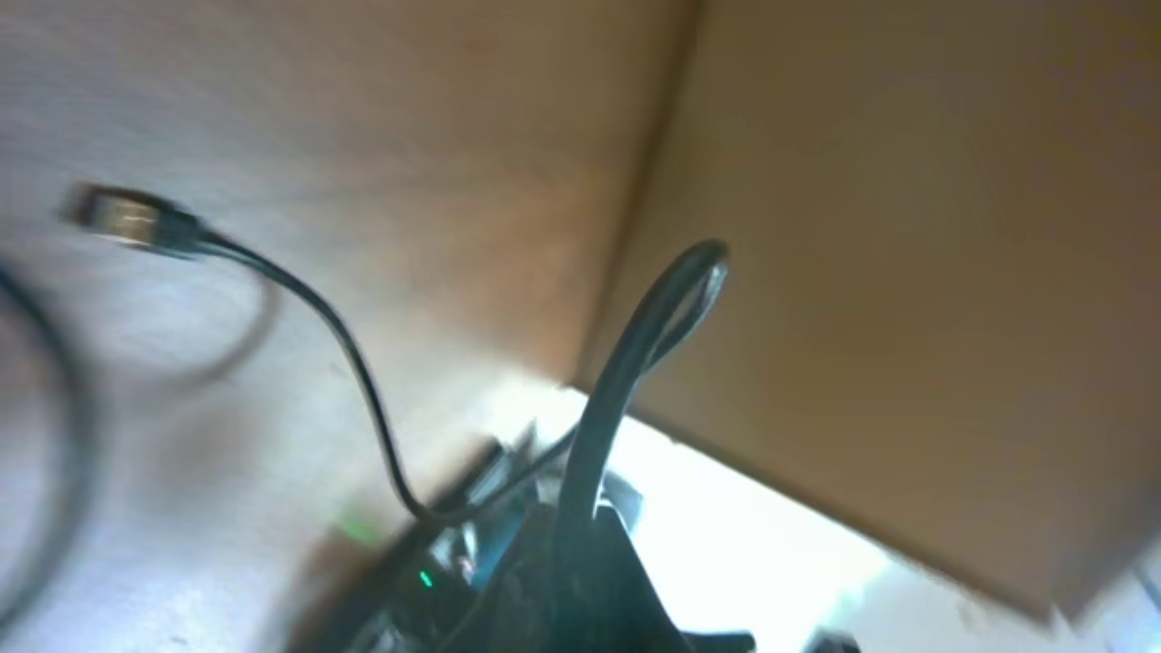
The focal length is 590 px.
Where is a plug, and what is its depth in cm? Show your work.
Pixel: (135, 218)
Edges: (77, 203), (201, 237)
Apparent size = √((201 - 77)² + (237 - 203)²) = 129 px
Actual size ≈ 3.8 cm
Depth = focal length × actual size / apparent size = 590 × 3.8 / 129 = 17.4 cm
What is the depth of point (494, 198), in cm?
39.9
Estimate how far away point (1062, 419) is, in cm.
74.8
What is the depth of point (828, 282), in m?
0.808
